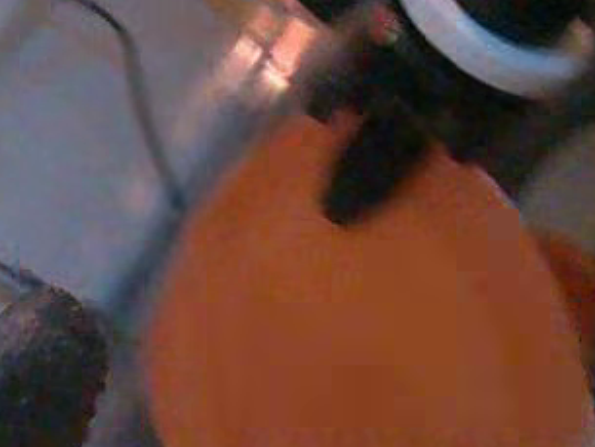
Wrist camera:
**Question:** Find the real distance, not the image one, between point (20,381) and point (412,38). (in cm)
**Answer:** 20.5

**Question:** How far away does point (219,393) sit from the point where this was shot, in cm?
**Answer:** 36.5

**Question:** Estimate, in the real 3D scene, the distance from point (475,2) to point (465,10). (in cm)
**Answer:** 0.4

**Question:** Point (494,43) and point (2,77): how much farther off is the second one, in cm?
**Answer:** 35.4

